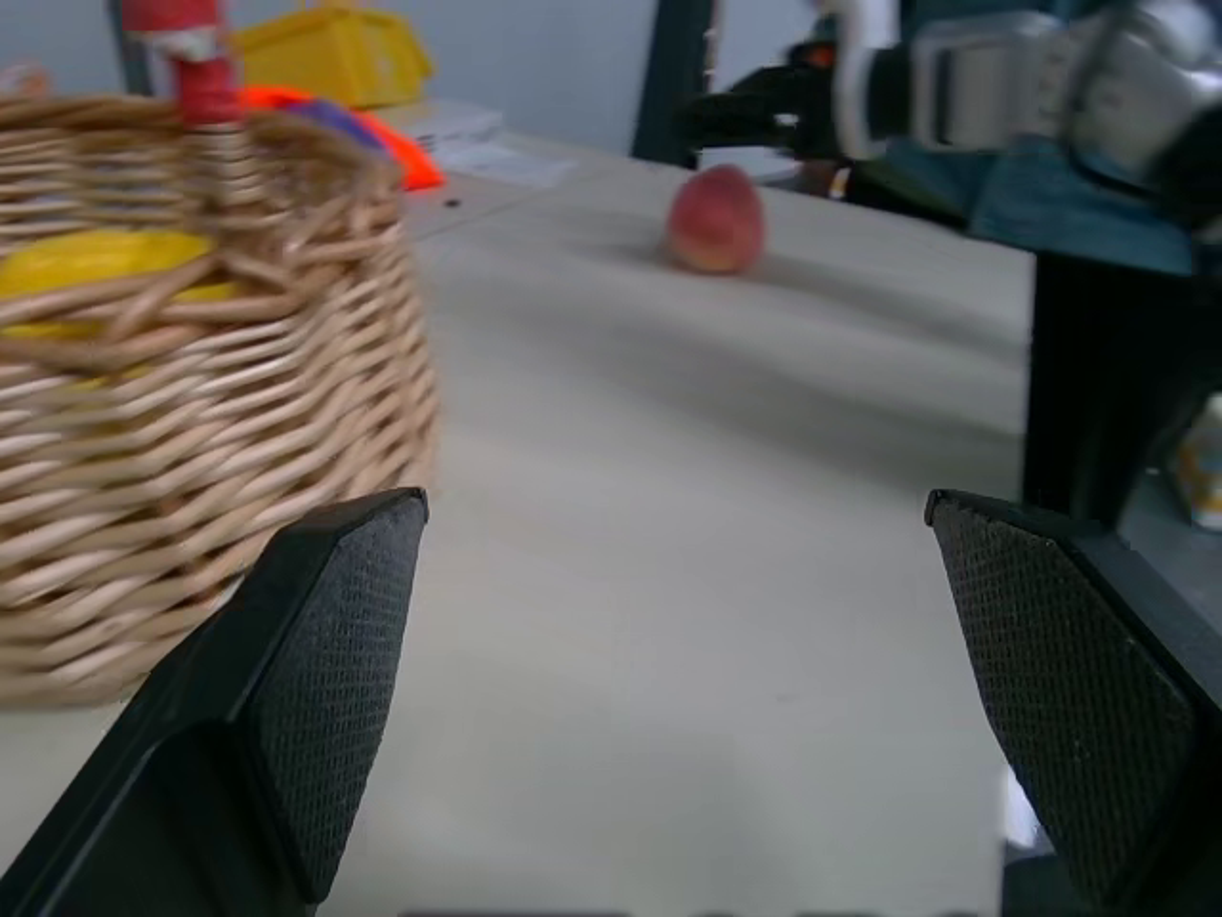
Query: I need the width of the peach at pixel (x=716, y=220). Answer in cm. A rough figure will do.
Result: It measures about 6 centimeters.
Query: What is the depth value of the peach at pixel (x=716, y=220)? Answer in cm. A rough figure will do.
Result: It's 49 centimeters away.
